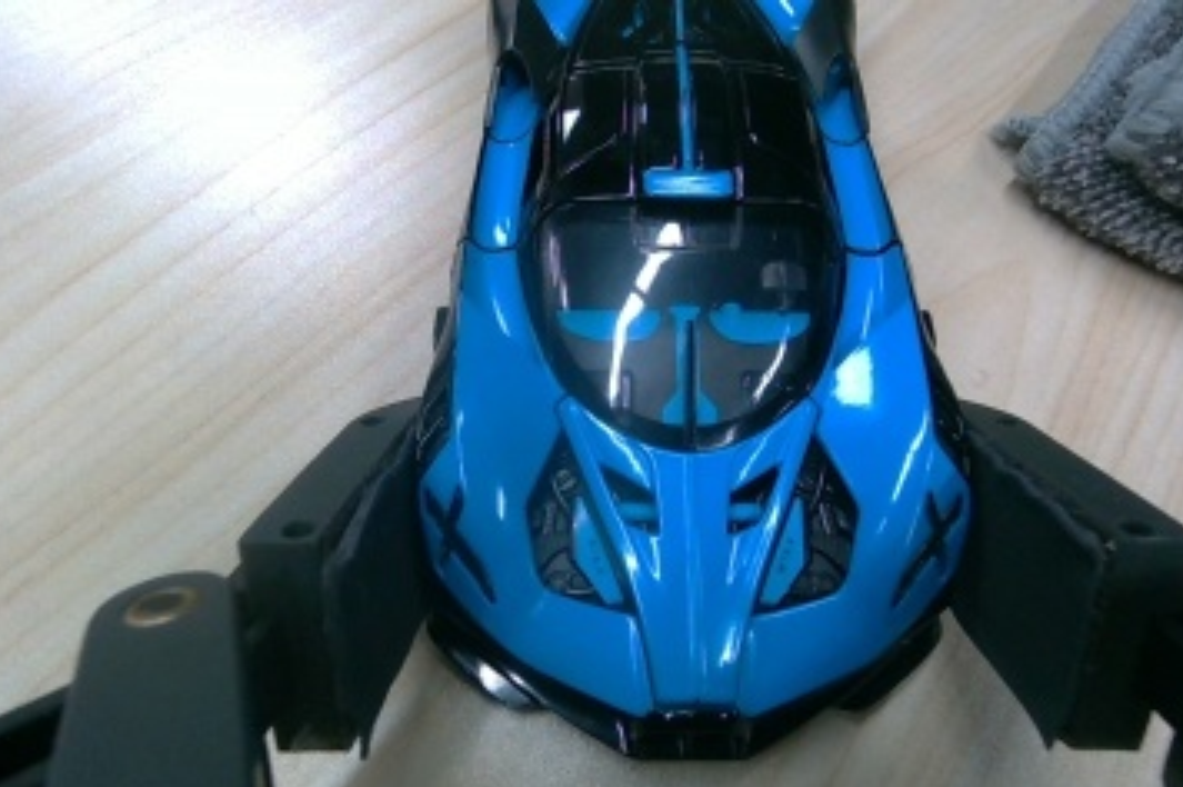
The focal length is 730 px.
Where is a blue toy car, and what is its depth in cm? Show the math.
Location: (691, 435)
Edges: (431, 378), (944, 378)
Size in the image = 944 - 431 = 513 px
Real size: about 5.9 cm
Depth = focal length * real size / size in the image = 730 * 5.9 / 513 = 8.4 cm
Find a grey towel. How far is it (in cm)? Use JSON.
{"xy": [1168, 158], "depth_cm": 12.3}
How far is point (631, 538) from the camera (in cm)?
7.5
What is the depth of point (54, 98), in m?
0.154
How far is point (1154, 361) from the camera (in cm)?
12.3
